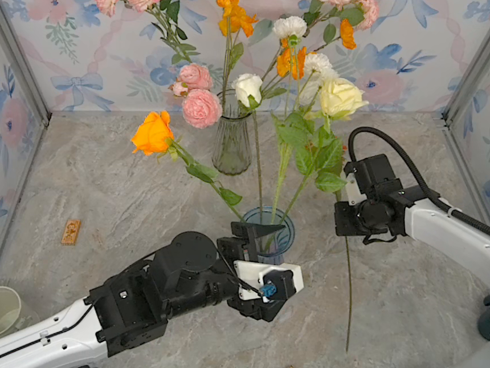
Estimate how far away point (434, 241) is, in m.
0.604
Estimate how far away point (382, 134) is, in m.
0.710
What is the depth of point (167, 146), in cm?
64.7
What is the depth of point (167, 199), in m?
1.053
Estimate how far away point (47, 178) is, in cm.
109.4
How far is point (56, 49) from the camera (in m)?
1.098
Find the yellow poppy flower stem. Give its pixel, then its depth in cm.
(233, 20), 86.3 cm
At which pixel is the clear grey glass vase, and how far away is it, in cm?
(231, 147), 102.7 cm
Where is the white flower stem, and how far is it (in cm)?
(309, 71), 76.9 cm
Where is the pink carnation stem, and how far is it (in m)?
(201, 107), 0.776 m
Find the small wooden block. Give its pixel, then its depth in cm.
(72, 227), 98.8 cm
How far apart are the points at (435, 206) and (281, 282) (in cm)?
27.8
